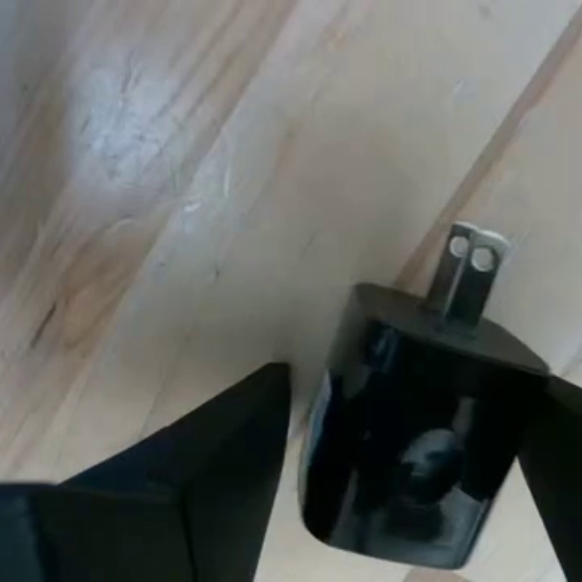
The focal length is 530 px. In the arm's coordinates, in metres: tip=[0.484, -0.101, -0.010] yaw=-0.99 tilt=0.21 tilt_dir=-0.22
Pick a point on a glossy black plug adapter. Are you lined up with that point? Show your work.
Glossy black plug adapter: pixel (416, 422)
Going straight down, the gripper lands at: (401, 387)
Offset right in the picture ≈ -0.005 m (as if seen from straight overhead; perspective puts the point's pixel right of the landing spot)
Offset up in the picture ≈ 0.006 m (as if seen from straight overhead; perspective puts the point's pixel below the landing spot)
Picture right, in the arm's axes = (cos(yaw), sin(yaw)) = (cos(-0.99), sin(-0.99)) = (0.549, -0.836)
Picture up, in the arm's axes = (-sin(yaw), cos(yaw)) = (0.836, 0.549)
Move = offset right × picture right + offset up × picture up = -0.005 × (0.549, -0.836) + 0.006 × (0.836, 0.549) = (0.002, 0.007) m
Target = tip + move = (0.484, -0.101) + (0.002, 0.007) = (0.486, -0.094) m
Length of the move = √(0.002² + 0.007²) = 0.007 m
Lined up (within 0.02 m)? 0.007 < 0.02, so yes
